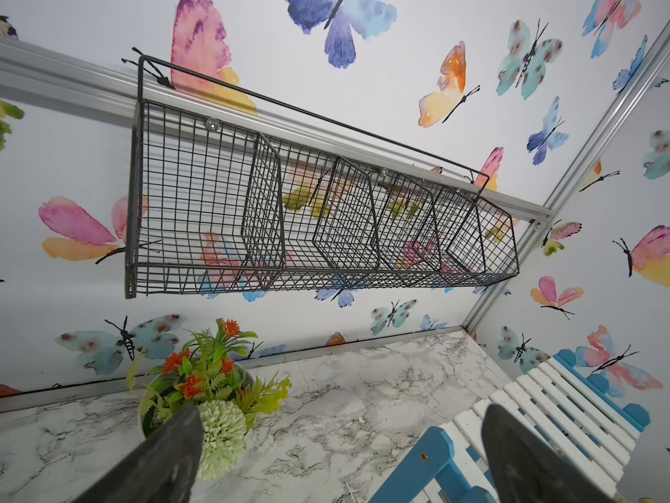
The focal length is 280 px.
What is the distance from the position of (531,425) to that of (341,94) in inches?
15.89

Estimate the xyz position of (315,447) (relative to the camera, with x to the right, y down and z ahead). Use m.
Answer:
(-0.032, 0.298, 0.451)

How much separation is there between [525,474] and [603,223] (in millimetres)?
879

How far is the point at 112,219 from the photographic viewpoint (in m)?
0.335

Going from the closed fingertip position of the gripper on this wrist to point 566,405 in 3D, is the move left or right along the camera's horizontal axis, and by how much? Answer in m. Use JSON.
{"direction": "right", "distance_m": 0.245}

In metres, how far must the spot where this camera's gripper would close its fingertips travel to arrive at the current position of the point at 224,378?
0.250

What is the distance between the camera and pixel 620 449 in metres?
0.275

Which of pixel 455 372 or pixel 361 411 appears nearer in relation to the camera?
pixel 361 411

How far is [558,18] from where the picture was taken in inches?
18.44

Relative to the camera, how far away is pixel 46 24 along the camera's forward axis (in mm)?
237

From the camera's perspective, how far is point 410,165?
0.464 metres

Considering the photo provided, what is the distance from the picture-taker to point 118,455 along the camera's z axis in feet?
1.179

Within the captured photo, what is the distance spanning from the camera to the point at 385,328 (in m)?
0.753

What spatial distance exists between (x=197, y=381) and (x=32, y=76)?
290mm

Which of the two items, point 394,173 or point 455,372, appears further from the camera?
point 455,372

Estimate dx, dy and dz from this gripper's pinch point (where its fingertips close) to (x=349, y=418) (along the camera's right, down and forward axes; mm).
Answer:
(25, 237, 420)

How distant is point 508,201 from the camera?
25.10 inches

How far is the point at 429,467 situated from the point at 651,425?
0.791 meters

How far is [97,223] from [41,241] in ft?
0.183

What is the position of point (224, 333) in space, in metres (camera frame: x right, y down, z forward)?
(-0.131, 0.091, 0.333)

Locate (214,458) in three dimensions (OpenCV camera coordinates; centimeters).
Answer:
(-11.3, 18.2, 26.1)

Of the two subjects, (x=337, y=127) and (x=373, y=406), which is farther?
(x=373, y=406)

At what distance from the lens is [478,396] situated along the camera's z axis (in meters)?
0.681

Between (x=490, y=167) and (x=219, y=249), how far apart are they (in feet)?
1.808

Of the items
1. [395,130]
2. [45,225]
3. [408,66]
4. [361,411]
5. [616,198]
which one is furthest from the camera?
[616,198]

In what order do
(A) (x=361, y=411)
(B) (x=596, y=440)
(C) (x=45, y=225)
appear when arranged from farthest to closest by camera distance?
(A) (x=361, y=411) > (C) (x=45, y=225) > (B) (x=596, y=440)

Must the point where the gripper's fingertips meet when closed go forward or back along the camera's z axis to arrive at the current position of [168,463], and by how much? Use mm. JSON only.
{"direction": "back", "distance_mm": 18}
